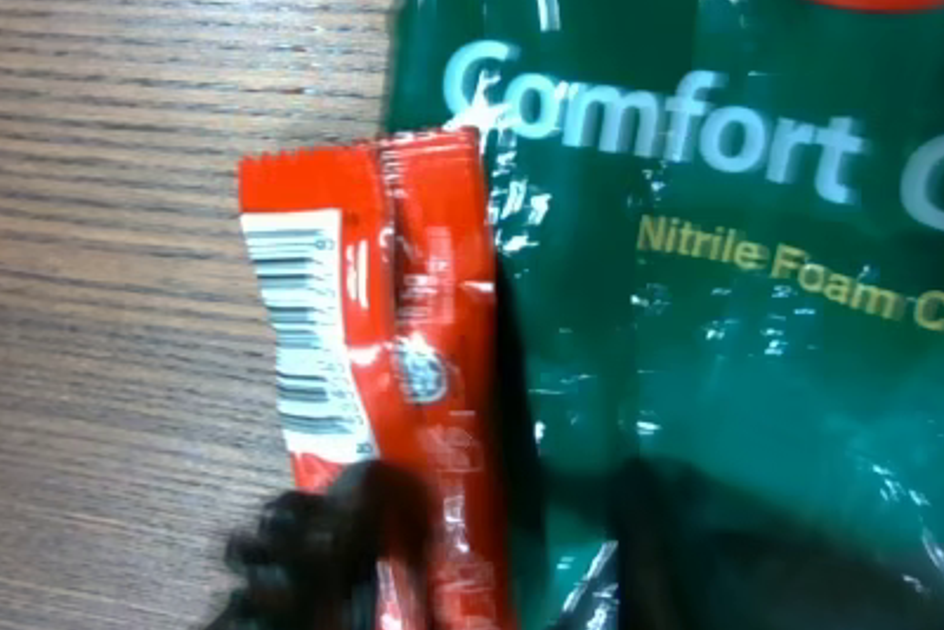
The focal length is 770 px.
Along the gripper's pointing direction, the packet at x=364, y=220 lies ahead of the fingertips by 8 mm.
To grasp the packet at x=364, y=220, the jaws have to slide left.
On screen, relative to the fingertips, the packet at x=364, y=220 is higher.
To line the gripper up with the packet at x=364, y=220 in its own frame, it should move 15 mm left and 35 mm up.
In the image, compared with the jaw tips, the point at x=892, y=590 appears lower.
